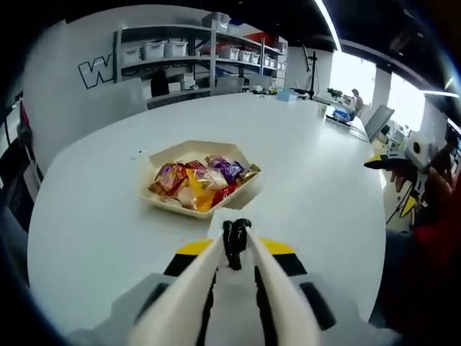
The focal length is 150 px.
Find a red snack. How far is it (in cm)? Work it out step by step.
Position in the image: (226, 191)
Edges: (211, 202), (235, 184)
Size in the image = √((235 − 211)² + (202 − 184)²) = 30 px
True size ≈ 4.3 cm
Depth = focal length × true size ÷ size in the image = 150 × 4.3 ÷ 30 = 21.5 cm
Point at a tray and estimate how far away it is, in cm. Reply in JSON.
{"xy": [189, 151], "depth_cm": 33.8}
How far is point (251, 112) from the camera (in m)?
0.71
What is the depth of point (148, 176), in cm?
25.1
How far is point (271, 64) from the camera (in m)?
3.11
